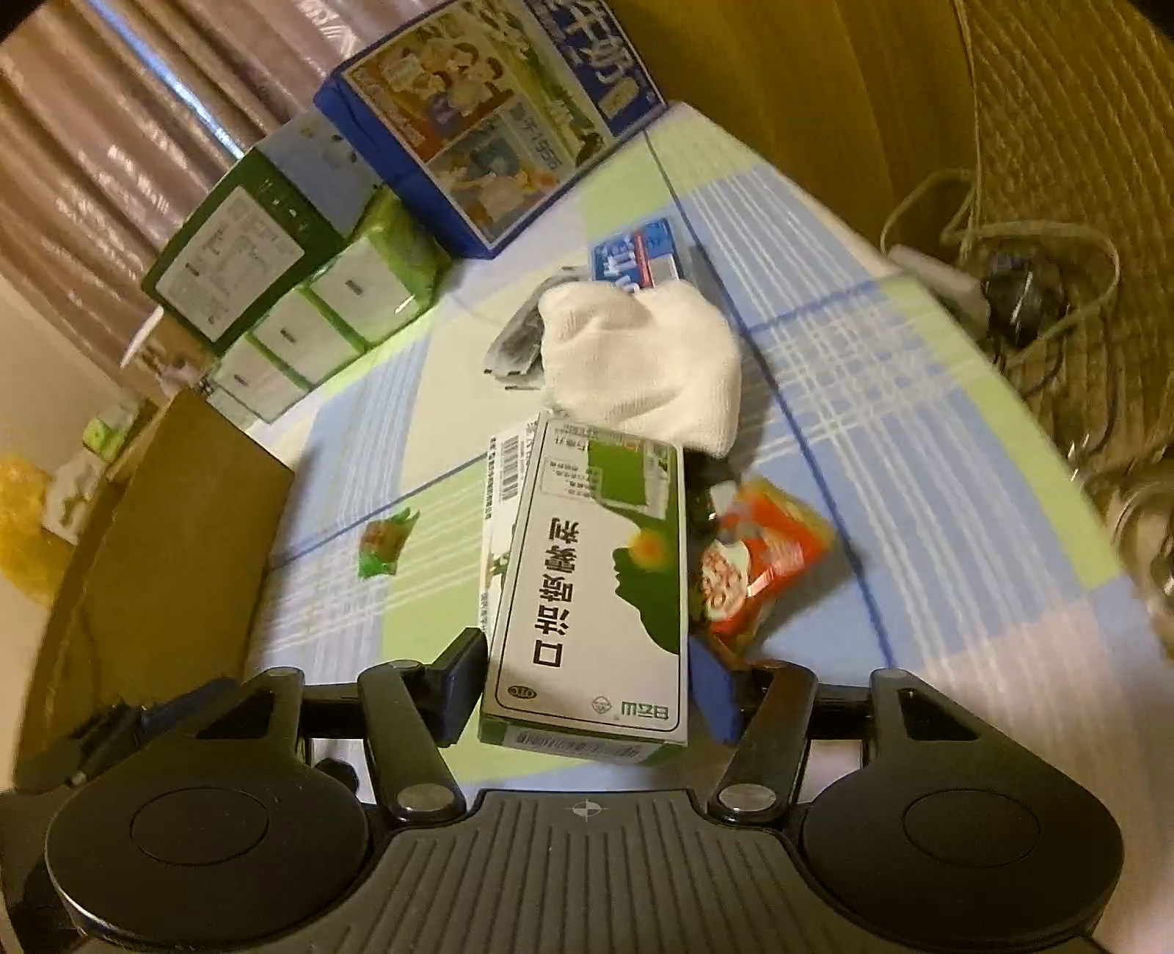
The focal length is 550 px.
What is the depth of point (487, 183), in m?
0.412
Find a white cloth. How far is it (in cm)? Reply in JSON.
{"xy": [646, 360], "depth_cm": 22.1}
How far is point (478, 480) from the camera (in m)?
0.296
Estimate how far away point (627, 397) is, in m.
0.217
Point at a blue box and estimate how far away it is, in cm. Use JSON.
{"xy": [639, 257], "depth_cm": 27.6}
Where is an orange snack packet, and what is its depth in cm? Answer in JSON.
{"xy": [756, 566], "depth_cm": 16.4}
